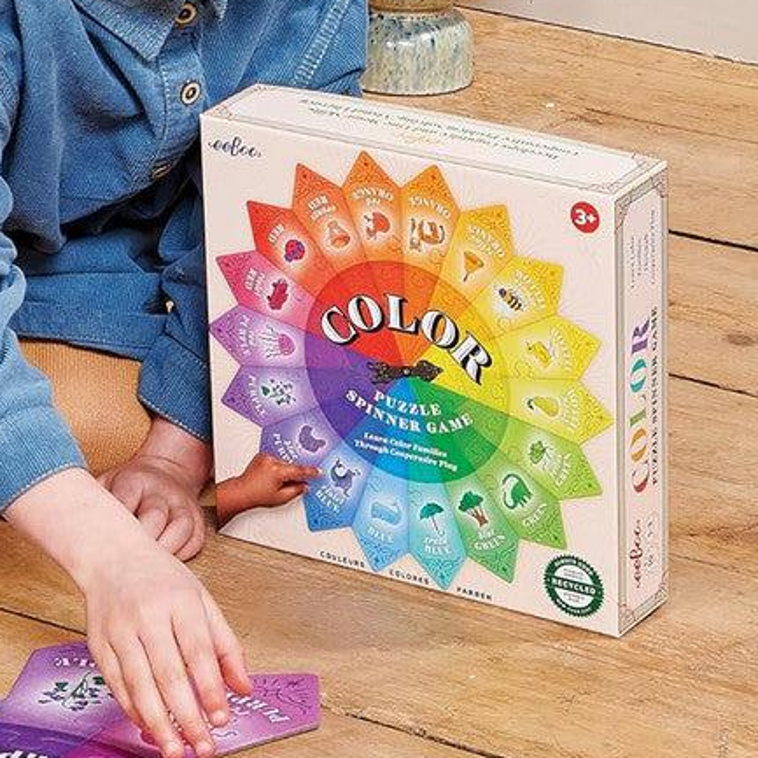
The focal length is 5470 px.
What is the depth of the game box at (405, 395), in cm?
266.2
